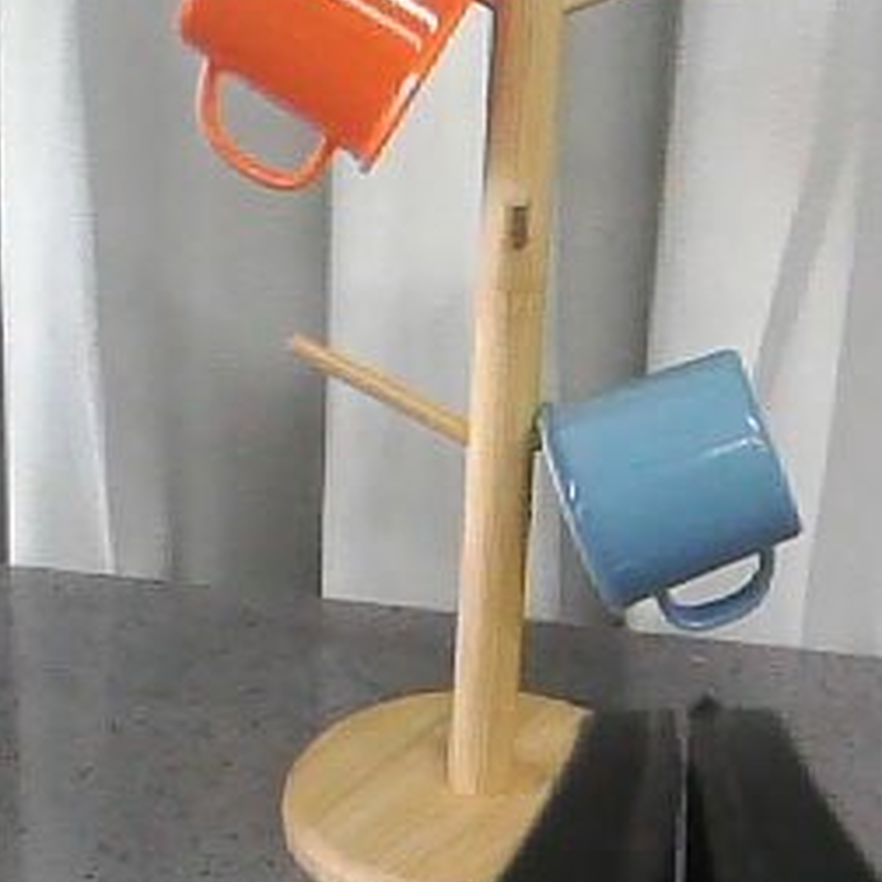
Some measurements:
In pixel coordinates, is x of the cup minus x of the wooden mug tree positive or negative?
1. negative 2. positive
2. positive
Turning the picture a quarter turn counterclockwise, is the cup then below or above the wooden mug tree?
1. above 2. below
1. above
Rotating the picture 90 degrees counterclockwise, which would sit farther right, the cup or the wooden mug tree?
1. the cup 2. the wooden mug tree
2. the wooden mug tree
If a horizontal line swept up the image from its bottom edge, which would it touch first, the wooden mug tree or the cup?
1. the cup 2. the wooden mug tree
2. the wooden mug tree
